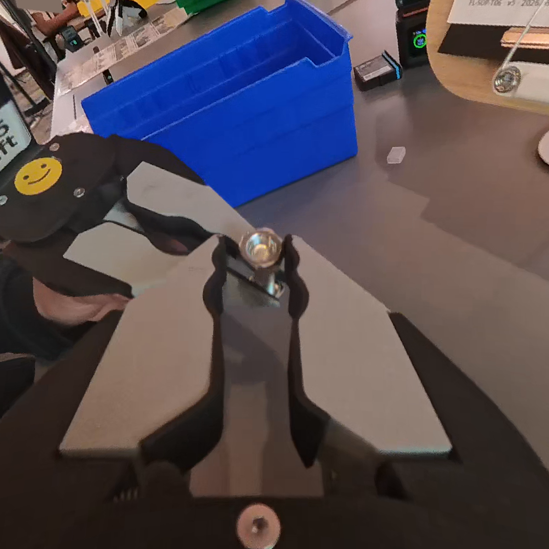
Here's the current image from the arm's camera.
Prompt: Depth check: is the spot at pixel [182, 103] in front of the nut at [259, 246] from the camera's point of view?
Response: Nope.

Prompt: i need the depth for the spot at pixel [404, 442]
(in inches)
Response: Approximately 2.6 inches.

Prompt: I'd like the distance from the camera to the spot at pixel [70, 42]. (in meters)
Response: Approximately 1.806 meters.

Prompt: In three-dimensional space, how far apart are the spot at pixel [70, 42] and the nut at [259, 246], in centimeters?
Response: Approximately 226.9 centimeters.

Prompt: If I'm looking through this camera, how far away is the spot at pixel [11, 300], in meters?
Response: Approximately 0.290 meters.

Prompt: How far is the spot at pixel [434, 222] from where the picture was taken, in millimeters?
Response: Approximately 269 millimeters.

